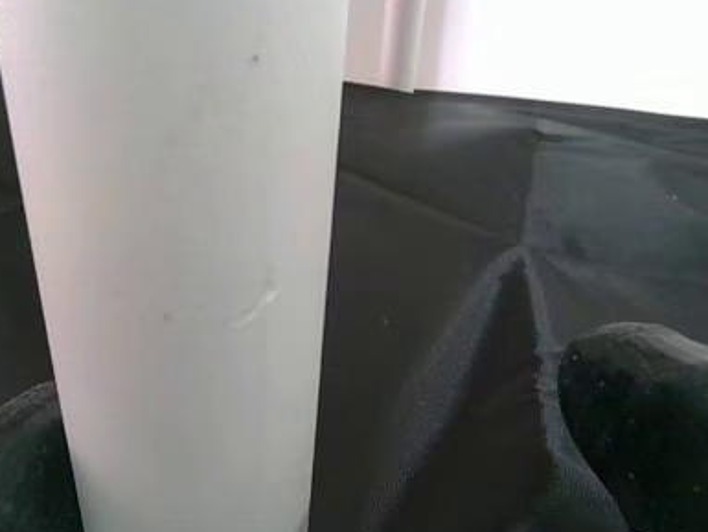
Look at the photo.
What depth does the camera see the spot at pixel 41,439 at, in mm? I'd say 73 millimeters.
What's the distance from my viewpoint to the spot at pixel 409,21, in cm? I'd say 65.8 centimeters.
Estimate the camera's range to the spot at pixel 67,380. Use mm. 68 millimeters or so.
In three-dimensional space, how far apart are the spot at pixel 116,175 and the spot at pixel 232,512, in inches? My estimate is 1.4 inches.
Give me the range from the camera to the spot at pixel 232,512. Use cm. I'd estimate 7.4 centimeters.
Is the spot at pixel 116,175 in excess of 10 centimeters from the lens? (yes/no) No.
